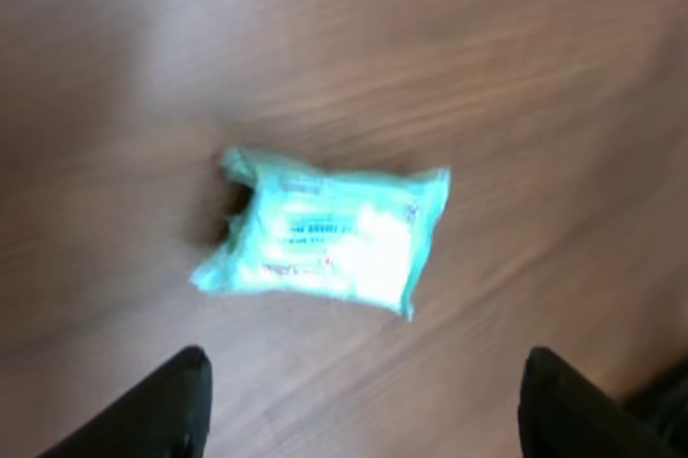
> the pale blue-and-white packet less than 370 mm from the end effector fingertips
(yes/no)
yes
